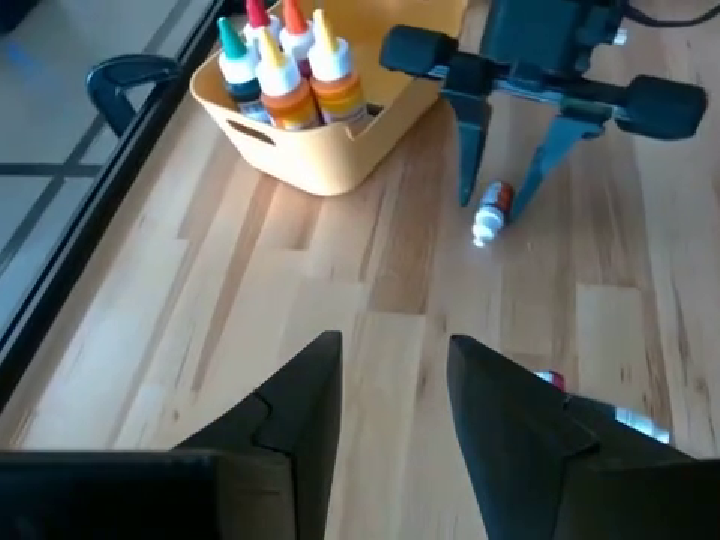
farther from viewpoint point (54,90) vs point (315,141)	point (54,90)
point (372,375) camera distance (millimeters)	290
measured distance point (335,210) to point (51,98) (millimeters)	2526
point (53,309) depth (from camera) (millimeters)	363
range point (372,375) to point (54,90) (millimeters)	2692
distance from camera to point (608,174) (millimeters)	341
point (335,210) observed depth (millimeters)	371
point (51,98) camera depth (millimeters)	2292
